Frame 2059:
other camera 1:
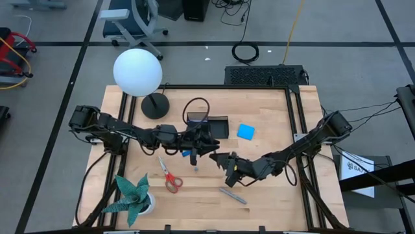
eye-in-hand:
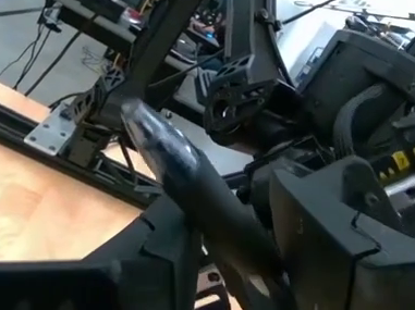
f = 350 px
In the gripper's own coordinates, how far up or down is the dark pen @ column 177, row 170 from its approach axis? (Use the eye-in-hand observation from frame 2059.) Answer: 1.9 cm up.
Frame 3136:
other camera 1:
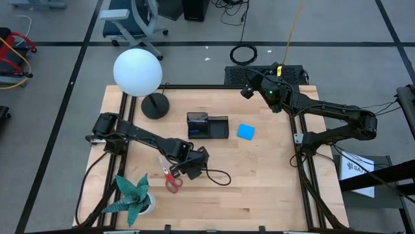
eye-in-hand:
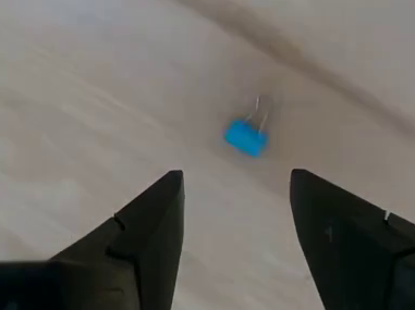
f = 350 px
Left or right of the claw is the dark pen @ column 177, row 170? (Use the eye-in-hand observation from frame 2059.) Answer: Left.
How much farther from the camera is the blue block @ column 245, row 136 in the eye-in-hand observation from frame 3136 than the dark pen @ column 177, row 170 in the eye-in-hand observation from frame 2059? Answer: 6.4 cm.
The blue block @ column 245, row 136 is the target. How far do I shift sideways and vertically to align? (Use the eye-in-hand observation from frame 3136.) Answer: 0.7 cm right, 0.2 cm up.
